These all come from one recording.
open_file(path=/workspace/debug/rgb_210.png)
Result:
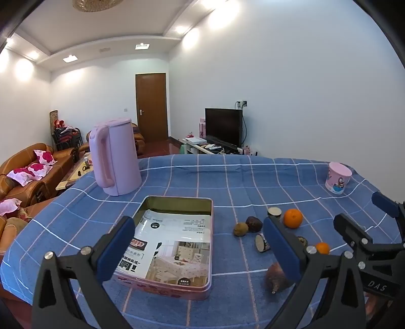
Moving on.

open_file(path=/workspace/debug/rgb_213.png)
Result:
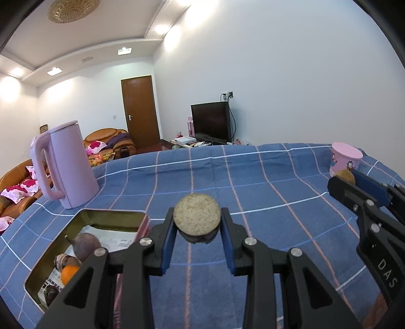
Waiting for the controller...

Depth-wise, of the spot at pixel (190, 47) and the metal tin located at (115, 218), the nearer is the metal tin located at (115, 218).
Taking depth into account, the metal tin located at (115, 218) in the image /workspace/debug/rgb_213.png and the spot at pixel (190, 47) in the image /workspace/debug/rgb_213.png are 2.5 meters apart.
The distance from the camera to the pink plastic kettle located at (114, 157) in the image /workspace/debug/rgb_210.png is 0.4 meters.
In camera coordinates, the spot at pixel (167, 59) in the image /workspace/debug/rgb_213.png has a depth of 2.6 meters.
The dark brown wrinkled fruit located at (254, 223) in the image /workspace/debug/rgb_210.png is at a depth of 0.3 meters.
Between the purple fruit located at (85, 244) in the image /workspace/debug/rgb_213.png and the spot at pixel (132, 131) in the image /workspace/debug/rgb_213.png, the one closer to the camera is the purple fruit located at (85, 244) in the image /workspace/debug/rgb_213.png.
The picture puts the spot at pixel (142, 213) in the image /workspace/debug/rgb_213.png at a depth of 0.2 meters.
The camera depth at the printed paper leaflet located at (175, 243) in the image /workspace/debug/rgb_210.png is 0.3 meters.
